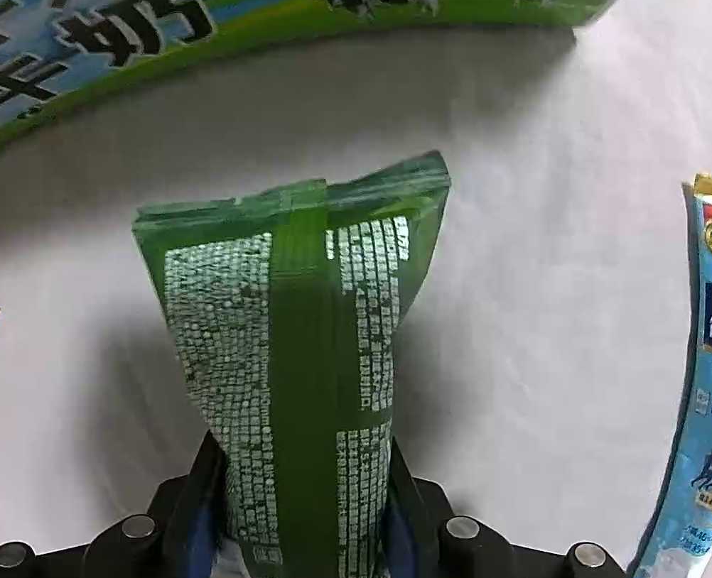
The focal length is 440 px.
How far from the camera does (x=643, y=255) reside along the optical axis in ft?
0.454

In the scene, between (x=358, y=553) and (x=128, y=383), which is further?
(x=128, y=383)

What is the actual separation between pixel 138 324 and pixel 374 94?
0.112 m

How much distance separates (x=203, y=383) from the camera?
8.1cm

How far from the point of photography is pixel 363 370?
0.263 ft

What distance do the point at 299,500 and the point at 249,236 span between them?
0.055m

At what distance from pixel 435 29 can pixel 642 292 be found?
0.120 m

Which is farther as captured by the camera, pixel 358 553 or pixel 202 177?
pixel 202 177

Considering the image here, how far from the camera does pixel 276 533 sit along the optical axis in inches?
3.20

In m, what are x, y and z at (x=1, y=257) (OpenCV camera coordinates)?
(-0.143, -0.017, 0.134)

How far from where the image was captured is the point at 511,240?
0.453 feet

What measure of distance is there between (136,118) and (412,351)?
0.410 ft

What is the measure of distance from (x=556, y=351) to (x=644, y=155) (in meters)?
0.085

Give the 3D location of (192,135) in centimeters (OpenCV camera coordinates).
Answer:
(-5.3, -5.3, 13.3)

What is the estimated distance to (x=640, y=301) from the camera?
0.140m

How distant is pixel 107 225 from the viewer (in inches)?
5.28

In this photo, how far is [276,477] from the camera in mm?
81

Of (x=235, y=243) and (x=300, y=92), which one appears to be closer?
(x=235, y=243)

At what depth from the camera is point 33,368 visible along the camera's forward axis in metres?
0.138

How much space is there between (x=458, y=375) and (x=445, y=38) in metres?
0.117

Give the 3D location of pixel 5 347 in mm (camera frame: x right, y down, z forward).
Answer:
(-144, 21, 137)
